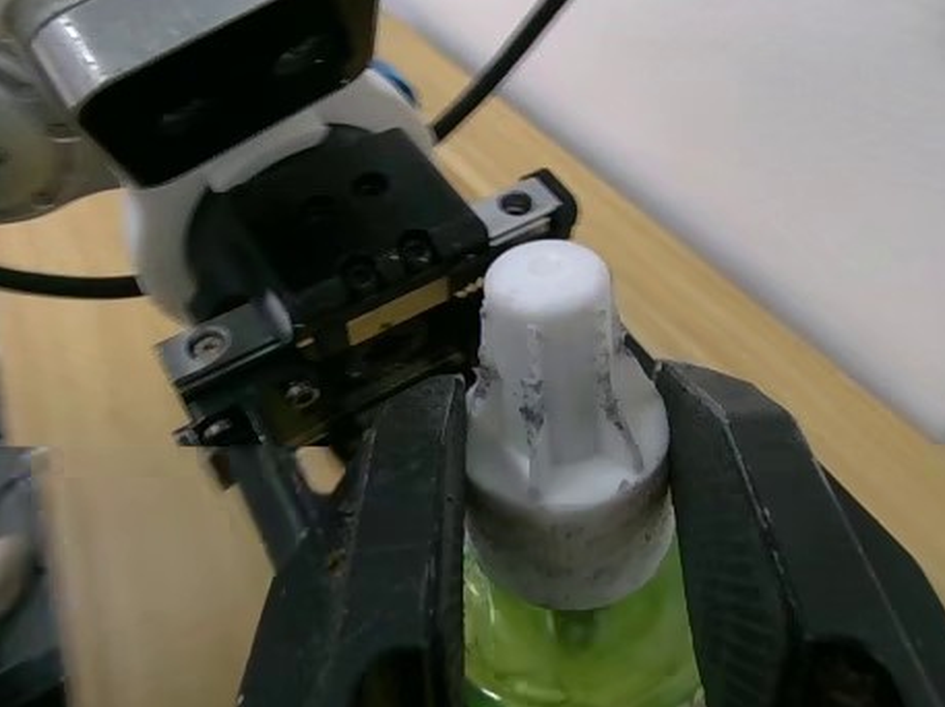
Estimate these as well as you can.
Prompt: How wide does the small white cap at 569,513 measure?
Response: About 22 mm across.

Prompt: Can you tell how far the small white cap at 569,513 is from the camera?
Response: It's about 85 mm away.

Prompt: Report the depth value at the bottle.
Response: Approximately 99 mm.

